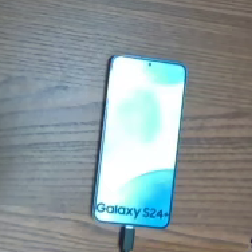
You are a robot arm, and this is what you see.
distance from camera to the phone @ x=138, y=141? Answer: about 42.7 cm
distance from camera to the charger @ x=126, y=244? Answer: about 42.9 cm
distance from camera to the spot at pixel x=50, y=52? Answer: about 40.3 cm
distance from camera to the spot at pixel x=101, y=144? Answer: about 41.8 cm
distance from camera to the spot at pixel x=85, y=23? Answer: about 41.4 cm
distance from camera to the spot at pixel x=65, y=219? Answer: about 41.2 cm
